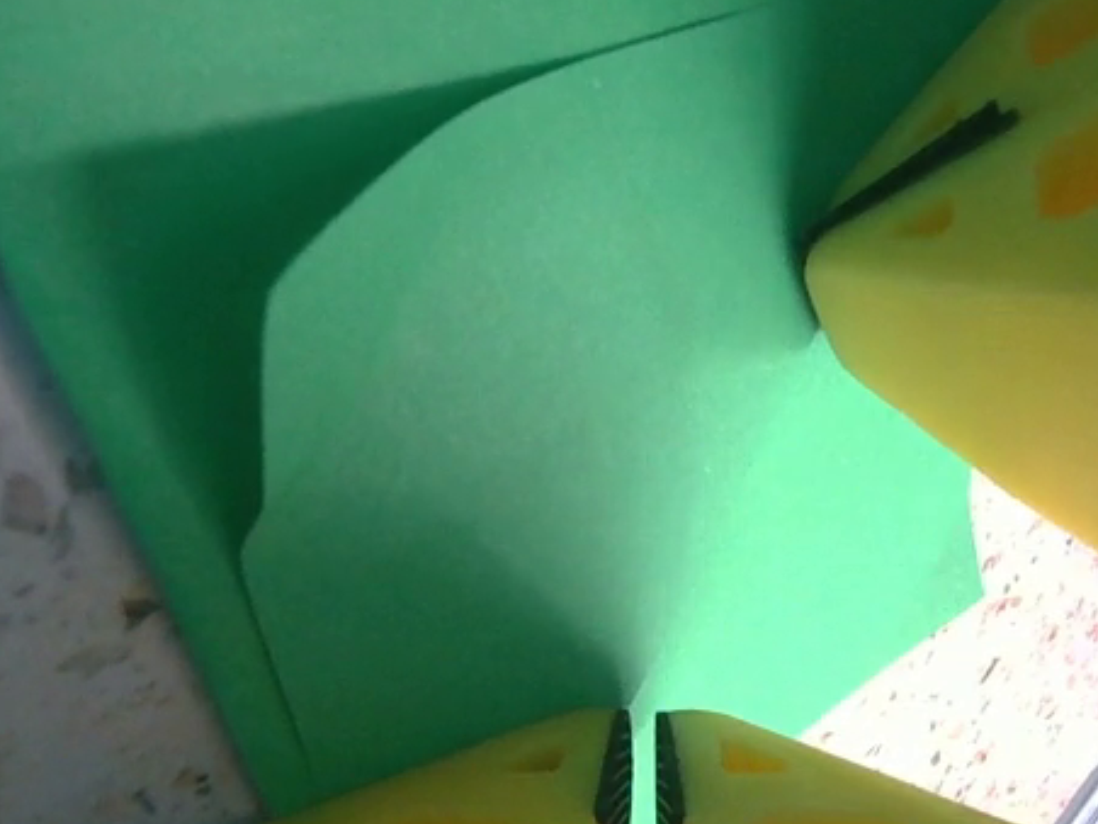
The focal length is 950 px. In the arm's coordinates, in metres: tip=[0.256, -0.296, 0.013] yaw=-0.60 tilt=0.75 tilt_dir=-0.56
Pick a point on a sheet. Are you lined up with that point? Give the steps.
Sheet: pixel (555, 433)
Going straight down, the gripper lands at: (626, 743)
Error right in the picture ~ -0.007 m
Error up in the picture ~ 0.037 m
Picture right, in the arm's axes = (cos(yaw), sin(yaw)) = (cos(-0.60), sin(-0.60)) = (0.825, -0.565)
Picture up, in the arm's axes = (-sin(yaw), cos(yaw)) = (0.565, 0.825)
Move = error right * picture right + error up * picture up = -0.007 * (0.825, -0.565) + 0.037 * (0.565, 0.825) = (0.015, 0.034) m
Target = tip + move = (0.256, -0.296) + (0.015, 0.034) = (0.271, -0.262) m
Distance to move = sqrt(0.015**2 + 0.034**2) = 0.037 m
Lined up (within 0.02 m)? 0.037 >= 0.02, so no
